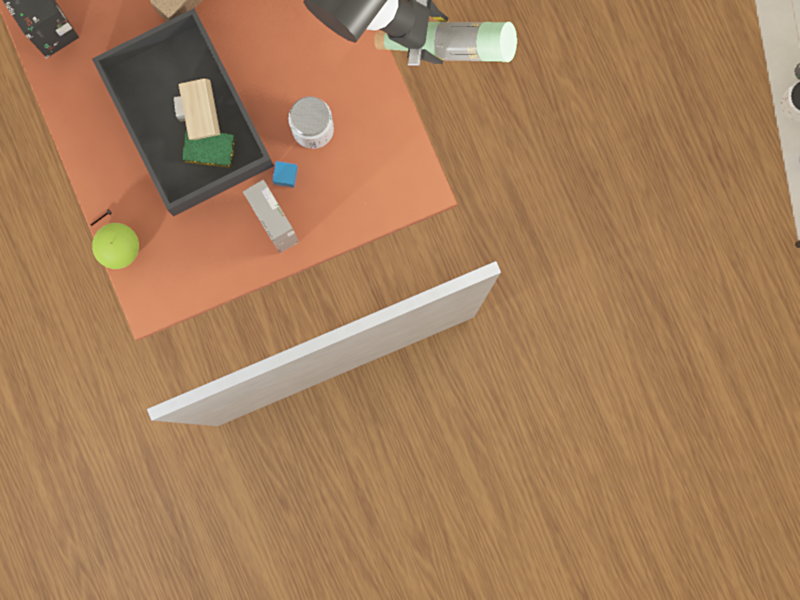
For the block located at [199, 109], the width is 0.2 feet.
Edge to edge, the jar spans 0.2 feet.
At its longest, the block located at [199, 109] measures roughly 0.3 feet.
